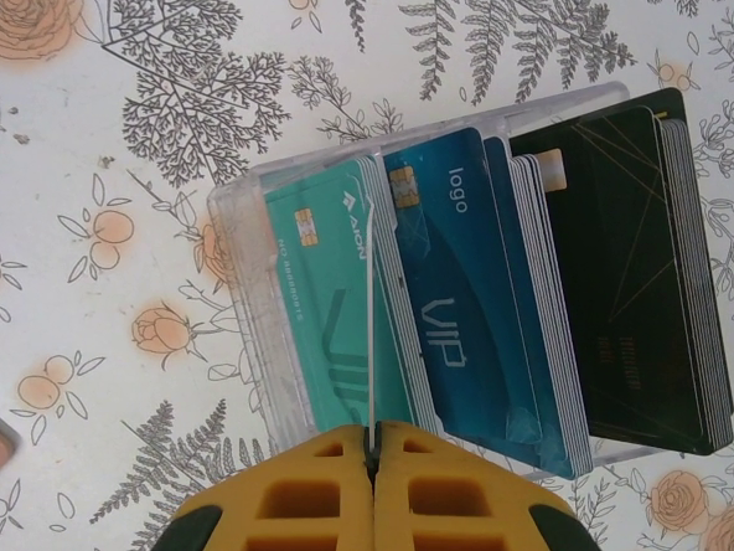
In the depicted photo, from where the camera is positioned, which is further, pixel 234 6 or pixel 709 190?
pixel 709 190

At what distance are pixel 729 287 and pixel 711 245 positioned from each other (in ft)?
0.069

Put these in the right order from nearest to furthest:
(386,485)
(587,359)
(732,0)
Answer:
(386,485) → (587,359) → (732,0)

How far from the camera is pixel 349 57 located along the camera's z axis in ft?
0.573

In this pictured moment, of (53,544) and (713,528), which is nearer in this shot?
(53,544)

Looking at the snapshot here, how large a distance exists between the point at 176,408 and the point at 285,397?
0.126 feet

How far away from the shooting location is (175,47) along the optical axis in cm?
16.5

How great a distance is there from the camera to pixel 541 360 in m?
0.124

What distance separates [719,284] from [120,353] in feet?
0.794

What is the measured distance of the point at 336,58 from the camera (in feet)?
0.571

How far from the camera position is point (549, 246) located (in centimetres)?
12.0

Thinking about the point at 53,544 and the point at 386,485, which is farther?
the point at 53,544

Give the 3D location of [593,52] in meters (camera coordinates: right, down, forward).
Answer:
(0.090, -0.088, 0.191)

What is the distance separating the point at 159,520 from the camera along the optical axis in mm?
175

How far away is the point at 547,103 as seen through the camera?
18.9 cm

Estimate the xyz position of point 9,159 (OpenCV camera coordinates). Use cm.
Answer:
(-11.7, -3.8, 15.9)

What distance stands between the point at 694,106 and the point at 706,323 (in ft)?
0.416

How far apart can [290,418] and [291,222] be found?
7.7cm

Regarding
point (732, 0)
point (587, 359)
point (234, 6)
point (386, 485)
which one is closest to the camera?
point (386, 485)

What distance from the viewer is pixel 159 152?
166 millimetres

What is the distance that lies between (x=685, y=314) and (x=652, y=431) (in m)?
0.034

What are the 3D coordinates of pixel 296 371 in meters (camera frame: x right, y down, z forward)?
(-0.025, 0.035, 0.178)

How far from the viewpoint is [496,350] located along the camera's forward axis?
13.1 centimetres
